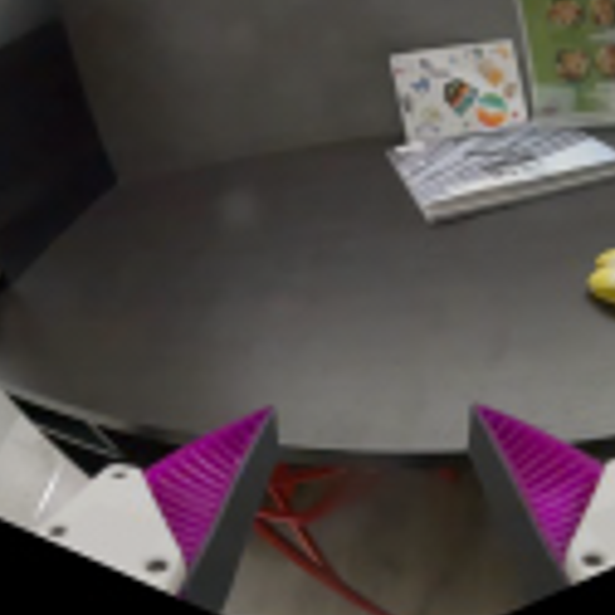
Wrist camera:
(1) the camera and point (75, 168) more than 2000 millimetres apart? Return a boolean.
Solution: false
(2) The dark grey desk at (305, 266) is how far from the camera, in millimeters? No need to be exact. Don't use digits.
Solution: four hundred fifty-eight millimetres
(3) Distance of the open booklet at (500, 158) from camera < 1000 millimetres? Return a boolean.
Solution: true
